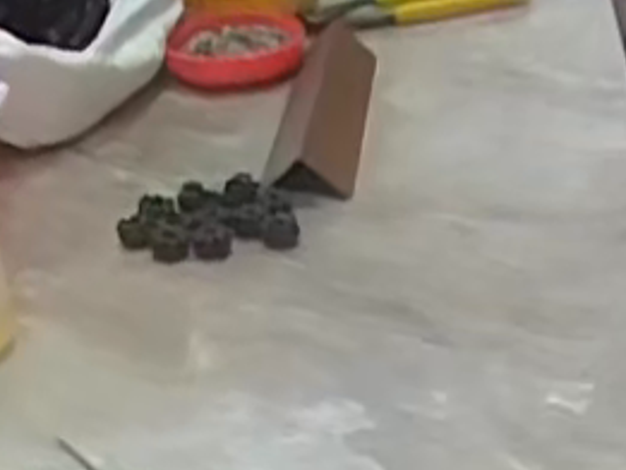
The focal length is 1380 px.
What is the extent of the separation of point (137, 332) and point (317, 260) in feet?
0.308

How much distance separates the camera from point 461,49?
2.954ft

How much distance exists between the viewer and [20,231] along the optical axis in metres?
0.696

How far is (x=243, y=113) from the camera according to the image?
2.762 feet

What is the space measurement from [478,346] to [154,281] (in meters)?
0.167

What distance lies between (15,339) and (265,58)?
328 mm

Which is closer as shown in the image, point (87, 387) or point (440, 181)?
point (87, 387)

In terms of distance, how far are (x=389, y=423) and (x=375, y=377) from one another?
0.088 ft

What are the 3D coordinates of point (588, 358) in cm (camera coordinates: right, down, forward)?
(11.3, 5.1, 57.2)

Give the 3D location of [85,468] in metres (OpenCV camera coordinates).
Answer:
(-0.087, 0.089, 0.520)

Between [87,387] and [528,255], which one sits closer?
[87,387]

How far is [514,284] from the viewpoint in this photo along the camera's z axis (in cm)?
62.0

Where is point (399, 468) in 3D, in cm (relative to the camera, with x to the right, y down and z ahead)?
(3.2, 8.6, 50.9)

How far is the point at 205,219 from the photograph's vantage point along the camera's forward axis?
675 millimetres

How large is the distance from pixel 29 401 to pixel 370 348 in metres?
0.144

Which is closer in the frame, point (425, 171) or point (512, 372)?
point (512, 372)

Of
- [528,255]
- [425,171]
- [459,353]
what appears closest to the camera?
[459,353]

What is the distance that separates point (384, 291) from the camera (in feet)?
2.054

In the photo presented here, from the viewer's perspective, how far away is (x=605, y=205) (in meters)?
0.694

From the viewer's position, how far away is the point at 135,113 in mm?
802

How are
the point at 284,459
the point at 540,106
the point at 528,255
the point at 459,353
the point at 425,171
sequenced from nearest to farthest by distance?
the point at 284,459, the point at 459,353, the point at 528,255, the point at 425,171, the point at 540,106

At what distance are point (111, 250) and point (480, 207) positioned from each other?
18.3cm

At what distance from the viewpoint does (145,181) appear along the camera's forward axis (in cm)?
75.3
